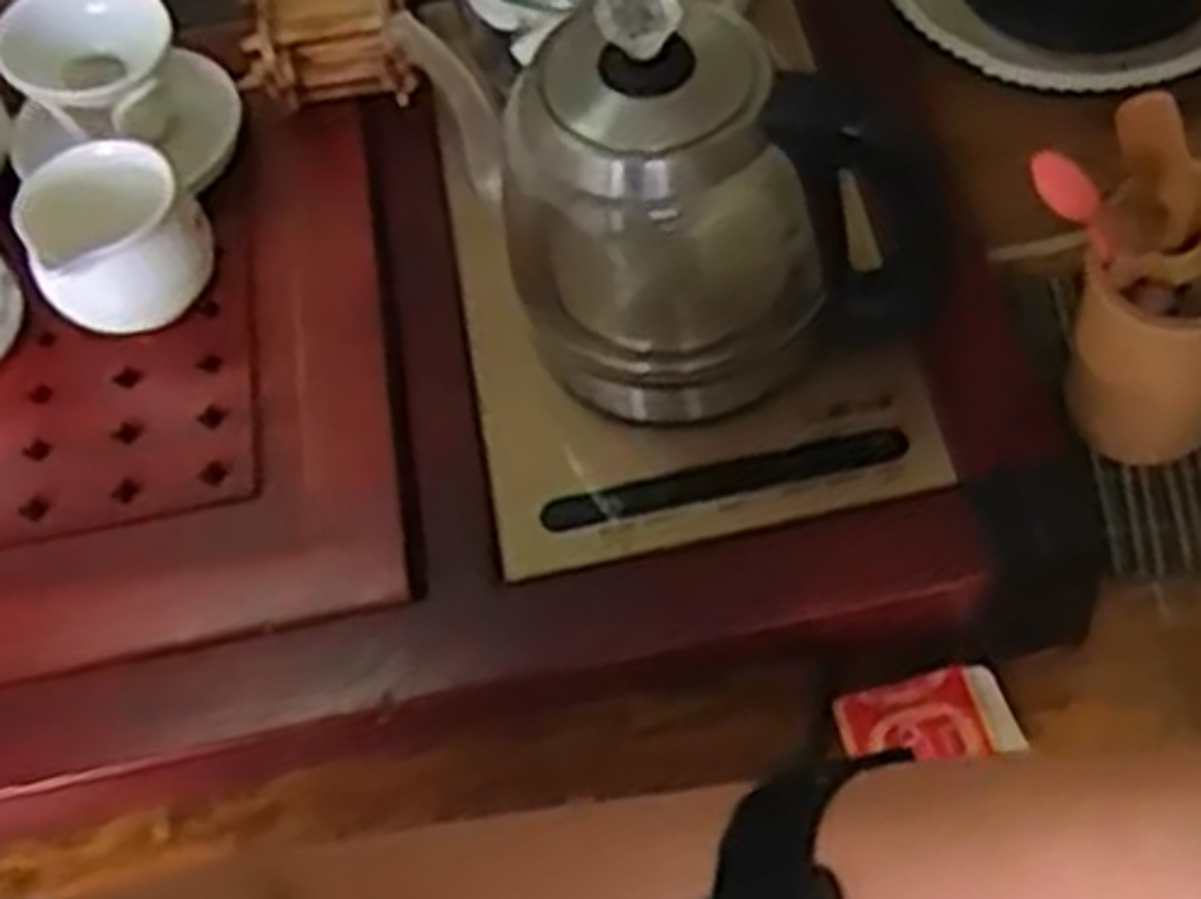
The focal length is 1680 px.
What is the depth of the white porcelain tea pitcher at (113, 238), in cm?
75.9
